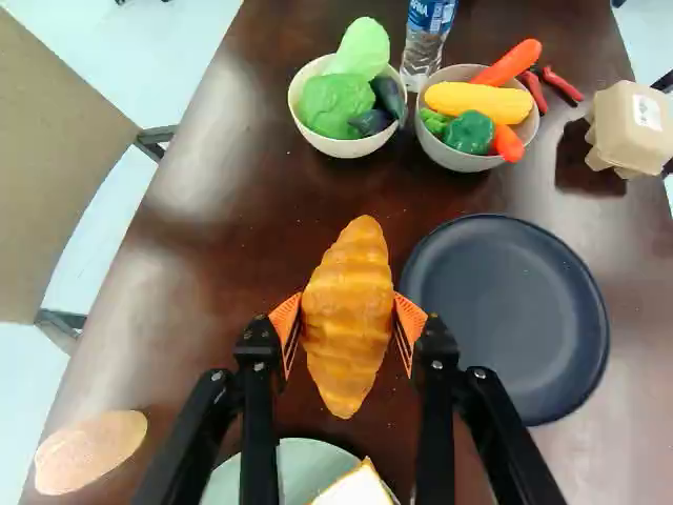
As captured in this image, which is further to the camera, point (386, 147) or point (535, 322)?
point (386, 147)

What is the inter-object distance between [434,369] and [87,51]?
2589 millimetres

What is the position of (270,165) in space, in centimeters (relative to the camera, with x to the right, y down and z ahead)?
(-11.9, -15.4, 39.4)

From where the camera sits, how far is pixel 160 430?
11.16 inches

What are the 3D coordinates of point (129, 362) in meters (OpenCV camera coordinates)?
(-0.270, 0.123, 0.306)

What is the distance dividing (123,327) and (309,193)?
0.306 metres

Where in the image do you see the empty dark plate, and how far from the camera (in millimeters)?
[506,317], 312 millimeters

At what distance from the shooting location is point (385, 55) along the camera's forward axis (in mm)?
333

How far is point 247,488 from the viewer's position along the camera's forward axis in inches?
3.07

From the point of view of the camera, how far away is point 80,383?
29.9cm

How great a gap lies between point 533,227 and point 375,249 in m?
0.283

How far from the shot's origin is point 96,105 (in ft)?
1.722

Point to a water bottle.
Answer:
(425,42)

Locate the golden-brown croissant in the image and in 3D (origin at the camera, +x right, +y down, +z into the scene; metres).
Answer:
(349, 317), at (0.002, 0.035, 0.161)

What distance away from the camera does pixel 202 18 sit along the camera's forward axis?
1571mm

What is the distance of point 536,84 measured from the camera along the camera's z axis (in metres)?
0.422

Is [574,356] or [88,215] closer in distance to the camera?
[574,356]

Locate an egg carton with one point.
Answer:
(630, 127)

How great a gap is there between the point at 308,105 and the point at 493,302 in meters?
0.351

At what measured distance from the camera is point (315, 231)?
1.175 ft

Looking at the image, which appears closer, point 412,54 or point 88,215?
point 412,54
